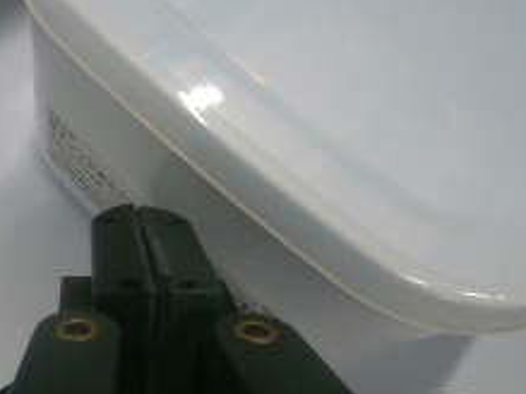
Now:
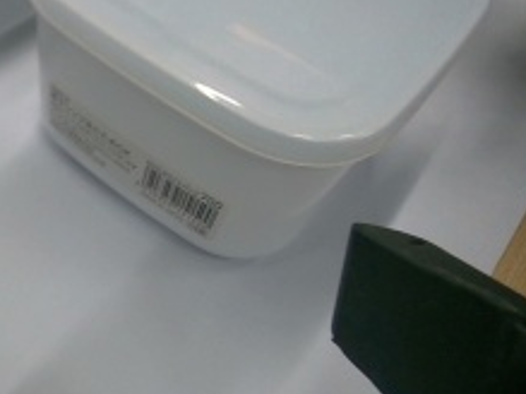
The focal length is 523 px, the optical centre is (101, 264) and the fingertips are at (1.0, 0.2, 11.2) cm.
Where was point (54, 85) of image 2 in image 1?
[52, 112]
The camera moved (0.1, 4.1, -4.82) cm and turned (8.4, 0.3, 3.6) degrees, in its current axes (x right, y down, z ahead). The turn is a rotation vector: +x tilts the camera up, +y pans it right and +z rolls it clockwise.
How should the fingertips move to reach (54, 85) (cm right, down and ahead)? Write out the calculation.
Match in image 1: (52, 112)
Lens distortion: small
Without the rotation = (52, 112) rotated by (-8.4, -0.3, -3.6) degrees = (44, 196)
Disparity in y = 196 − 85 = 111 px
Pixels from centre = 196 − 264 = -68 px
Depth = (focal length × move down − pixels from centre × move ahead) ÷ disparity = (523 × 4.1 − (-68) × (-4.82)) ÷ 111 = (2144.3 − 327.76) ÷ 111 = 1816.54 ÷ 111 = 16.4 cm
Right of the camera = (x − centre x) × depth ÷ focal length = (54 − 101) × 16.4 ÷ 523 = -1.5 cm
Down from the camera = (y − centre y) × depth ÷ focal length = (85 − 264) × 16.4 ÷ 523 = -5.6 cm
From the fingertips = (right, down, depth) − fingertips = (-1.5, -5.6, 16.4) − (1.0, 0.2, 11.2) = (-2.5, -5.8, 5.2) cm
Between the fingers? no
